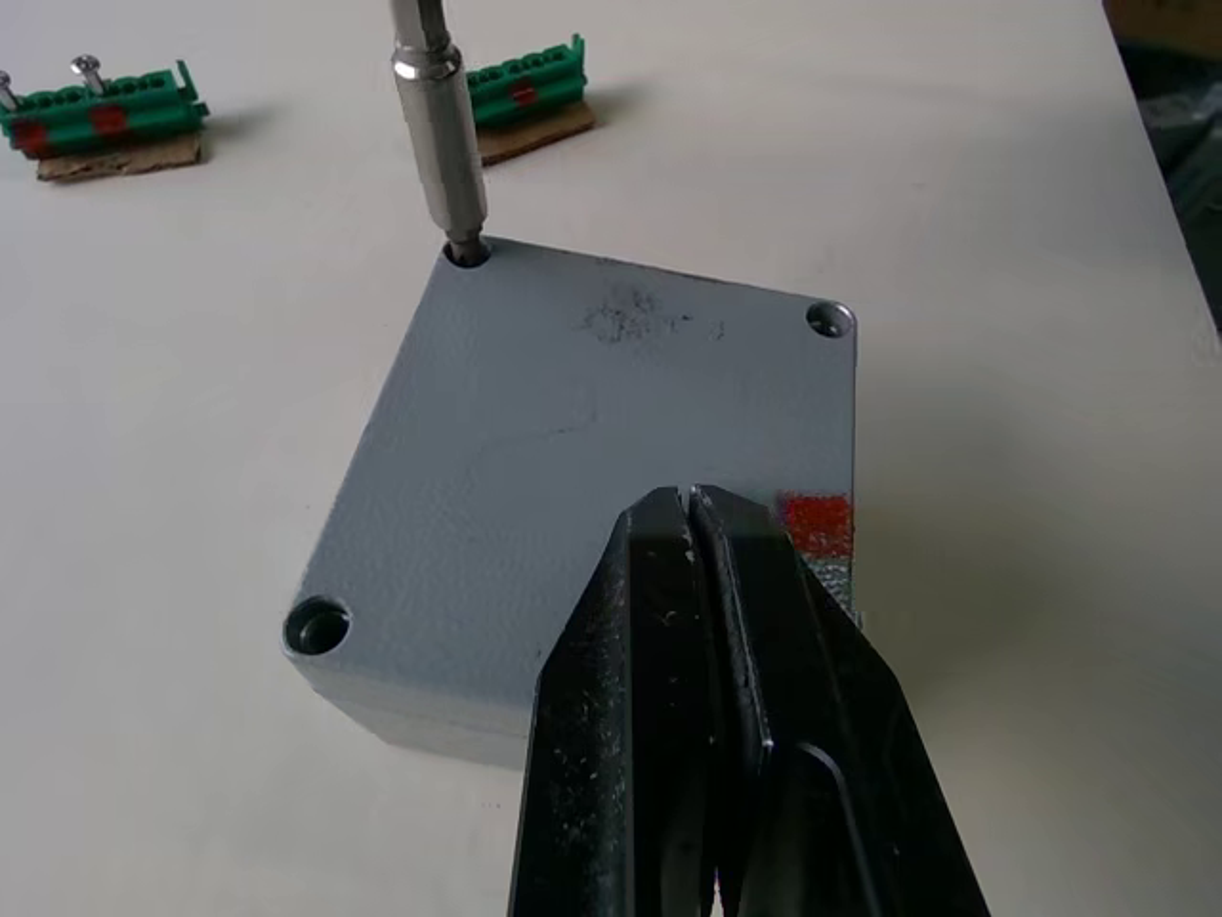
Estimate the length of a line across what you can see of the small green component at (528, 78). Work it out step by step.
Actual size ≈ 1.5 cm
Edges: (521, 58), (540, 112)
Size in pixels = √((540 - 521)² + (112 - 58)²) = 57 px
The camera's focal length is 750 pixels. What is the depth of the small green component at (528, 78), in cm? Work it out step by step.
Distance from the camera = focal length · actual size / size in pixels = 750 · 1.5 / 57 = 19.7 cm
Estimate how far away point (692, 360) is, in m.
0.120
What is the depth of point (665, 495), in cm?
10.0
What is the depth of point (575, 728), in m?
0.061
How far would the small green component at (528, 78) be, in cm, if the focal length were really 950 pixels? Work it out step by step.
Distance from the camera = focal length · actual size / size in pixels = 950 · 1.5 / 57 = 25.0 cm
